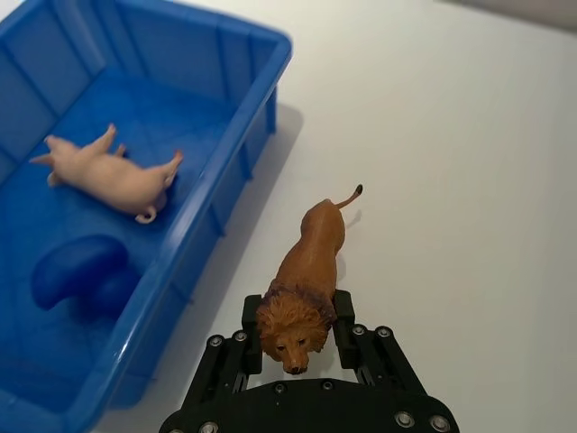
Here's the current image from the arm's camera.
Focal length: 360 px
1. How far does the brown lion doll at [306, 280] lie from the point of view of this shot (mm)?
~164 millimetres
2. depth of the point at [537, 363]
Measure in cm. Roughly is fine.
~21 centimetres
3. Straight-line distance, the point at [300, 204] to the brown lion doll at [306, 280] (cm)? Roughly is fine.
~10 centimetres
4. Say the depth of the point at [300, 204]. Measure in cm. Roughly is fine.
~25 centimetres
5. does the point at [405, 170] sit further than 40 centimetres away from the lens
Nope
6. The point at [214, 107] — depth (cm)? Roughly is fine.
~29 centimetres
